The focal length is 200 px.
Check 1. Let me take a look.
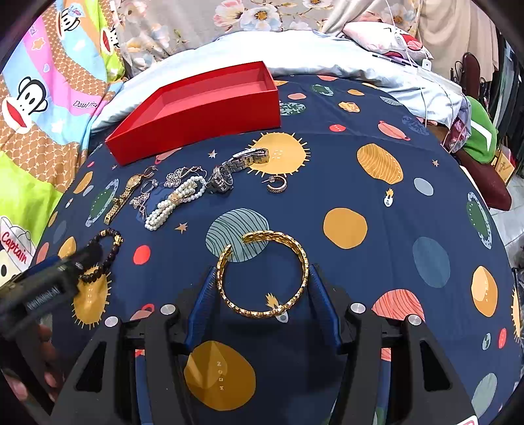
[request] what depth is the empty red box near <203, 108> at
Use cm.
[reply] 19.4
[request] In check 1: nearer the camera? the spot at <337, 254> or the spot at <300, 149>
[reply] spot at <337, 254>
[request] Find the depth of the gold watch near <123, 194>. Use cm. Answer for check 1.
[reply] 19.9
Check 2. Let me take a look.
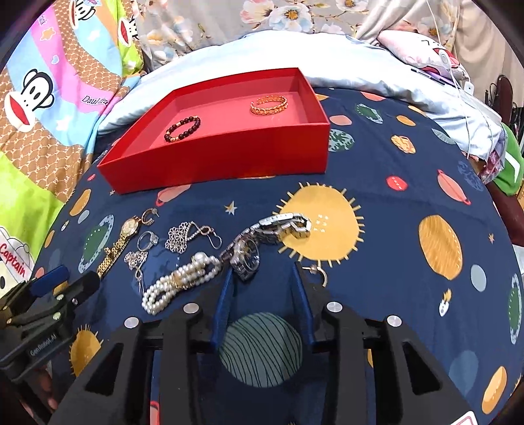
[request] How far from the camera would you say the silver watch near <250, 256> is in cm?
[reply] 12.9
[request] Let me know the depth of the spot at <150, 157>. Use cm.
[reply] 15.8
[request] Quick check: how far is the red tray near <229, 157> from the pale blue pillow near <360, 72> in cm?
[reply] 36.8
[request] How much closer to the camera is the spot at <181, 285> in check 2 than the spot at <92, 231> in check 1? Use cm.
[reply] 5.4
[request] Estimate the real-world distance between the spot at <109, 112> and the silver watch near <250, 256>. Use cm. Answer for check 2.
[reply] 60.1
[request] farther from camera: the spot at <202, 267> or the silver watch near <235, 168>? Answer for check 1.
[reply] silver watch near <235, 168>
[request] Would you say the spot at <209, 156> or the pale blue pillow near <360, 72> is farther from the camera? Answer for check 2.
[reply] pale blue pillow near <360, 72>
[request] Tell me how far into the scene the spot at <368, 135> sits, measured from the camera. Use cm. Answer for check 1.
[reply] 20.5
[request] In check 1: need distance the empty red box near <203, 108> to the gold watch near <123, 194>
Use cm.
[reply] 13.8
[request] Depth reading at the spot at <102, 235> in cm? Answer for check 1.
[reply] 16.8
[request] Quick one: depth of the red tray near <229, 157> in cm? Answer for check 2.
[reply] 16.1
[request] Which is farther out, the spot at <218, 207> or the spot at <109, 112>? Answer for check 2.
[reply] spot at <109, 112>
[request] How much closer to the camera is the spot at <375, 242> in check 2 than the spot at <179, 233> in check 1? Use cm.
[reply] 3.1
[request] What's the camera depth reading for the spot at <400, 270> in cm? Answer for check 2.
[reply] 11.2
